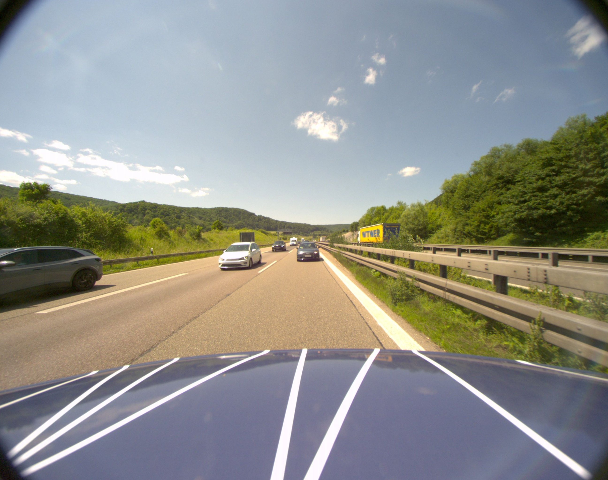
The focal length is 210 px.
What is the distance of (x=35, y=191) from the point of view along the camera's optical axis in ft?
68.9

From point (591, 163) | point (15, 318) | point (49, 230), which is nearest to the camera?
point (15, 318)

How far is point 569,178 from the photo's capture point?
1860 cm

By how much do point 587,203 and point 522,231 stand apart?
4.95 m

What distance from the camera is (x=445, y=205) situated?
1908 inches

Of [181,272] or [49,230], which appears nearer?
[181,272]

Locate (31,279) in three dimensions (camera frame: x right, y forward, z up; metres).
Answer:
(-7.80, 6.08, -1.05)

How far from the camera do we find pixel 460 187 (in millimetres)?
37995

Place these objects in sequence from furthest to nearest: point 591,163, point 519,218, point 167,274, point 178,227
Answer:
1. point 178,227
2. point 519,218
3. point 591,163
4. point 167,274

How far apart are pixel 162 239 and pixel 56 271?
1862 cm

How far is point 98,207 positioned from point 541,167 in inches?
1636

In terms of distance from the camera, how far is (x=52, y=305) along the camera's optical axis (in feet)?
20.7

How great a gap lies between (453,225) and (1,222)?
48052mm

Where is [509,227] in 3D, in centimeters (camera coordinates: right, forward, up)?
(2224, 2323, 157)

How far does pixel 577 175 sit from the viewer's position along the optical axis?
18495 millimetres

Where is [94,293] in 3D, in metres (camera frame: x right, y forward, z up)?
(-7.66, 7.75, -1.85)

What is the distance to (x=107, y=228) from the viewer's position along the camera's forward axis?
62.9 feet

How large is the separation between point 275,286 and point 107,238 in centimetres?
1833

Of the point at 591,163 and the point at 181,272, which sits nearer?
the point at 181,272

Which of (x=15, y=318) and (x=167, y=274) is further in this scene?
(x=167, y=274)

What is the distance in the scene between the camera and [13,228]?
12.5 m

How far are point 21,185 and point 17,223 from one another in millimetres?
13510

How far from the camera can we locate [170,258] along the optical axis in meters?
18.0
